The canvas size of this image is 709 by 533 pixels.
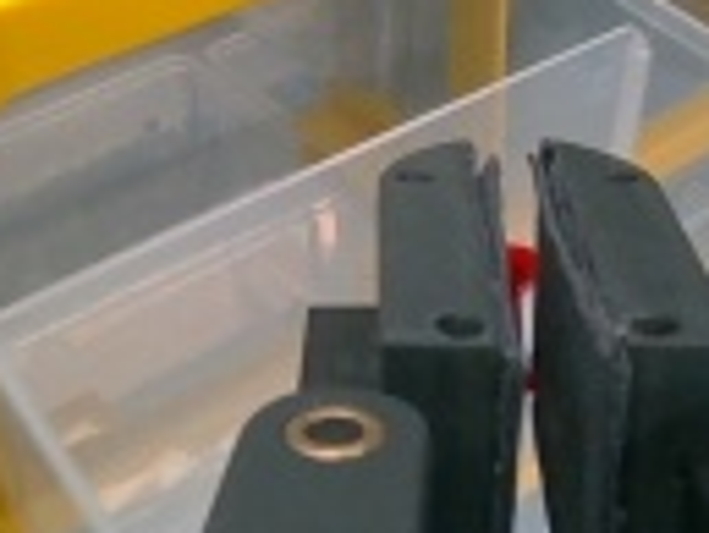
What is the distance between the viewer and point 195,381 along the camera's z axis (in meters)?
0.190

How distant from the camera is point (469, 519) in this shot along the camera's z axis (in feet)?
0.269

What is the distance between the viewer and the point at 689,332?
0.263 ft

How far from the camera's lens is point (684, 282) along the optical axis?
8.6 cm

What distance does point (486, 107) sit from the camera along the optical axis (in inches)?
7.36

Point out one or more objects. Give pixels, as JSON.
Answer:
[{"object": "small red pin", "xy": [519, 261]}]

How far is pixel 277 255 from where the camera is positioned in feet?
0.597

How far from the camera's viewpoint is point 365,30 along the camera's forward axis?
0.829 ft
